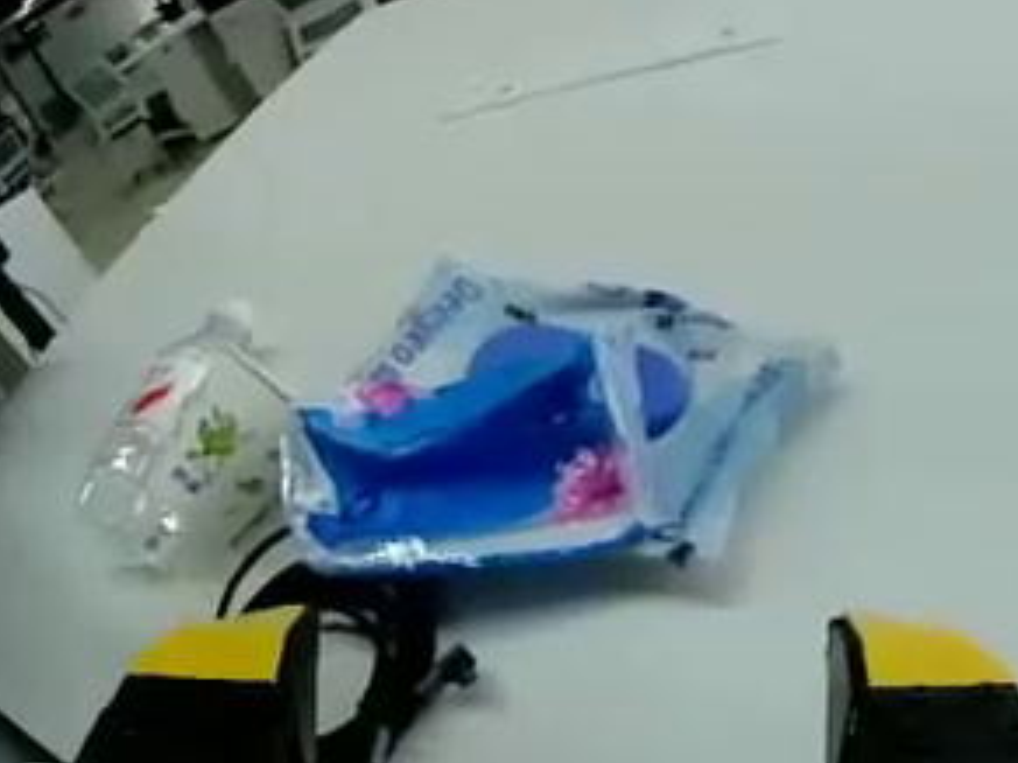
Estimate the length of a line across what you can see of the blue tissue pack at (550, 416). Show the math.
Physical span ≈ 19.5 cm
Edges: (295, 416), (795, 416)
Apparent span = 795 − 295 = 500 px
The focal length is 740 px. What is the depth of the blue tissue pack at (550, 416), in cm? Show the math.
Depth = focal length × physical span ÷ apparent span = 740 × 19.5 ÷ 500 = 28.9 cm
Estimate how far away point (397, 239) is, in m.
0.505
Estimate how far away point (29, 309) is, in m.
0.724
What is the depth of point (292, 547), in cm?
31.6
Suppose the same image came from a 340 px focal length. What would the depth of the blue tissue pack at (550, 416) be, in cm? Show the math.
Depth = focal length × physical span ÷ apparent span = 340 × 19.5 ÷ 500 = 13.3 cm
